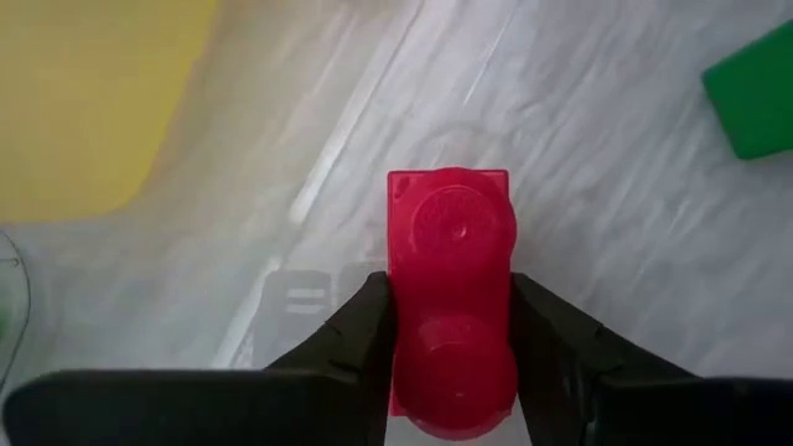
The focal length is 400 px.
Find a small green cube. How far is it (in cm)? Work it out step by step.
Position in the image: (747, 81)
Edge pixels: (747, 46), (747, 157)
Apparent span = 157 - 46 = 111 px
Actual span ≈ 2.9 cm
Depth = focal length * actual span / apparent span = 400 * 2.9 / 111 = 10.5 cm
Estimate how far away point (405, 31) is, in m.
0.12
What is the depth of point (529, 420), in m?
0.09
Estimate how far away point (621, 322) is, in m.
0.12
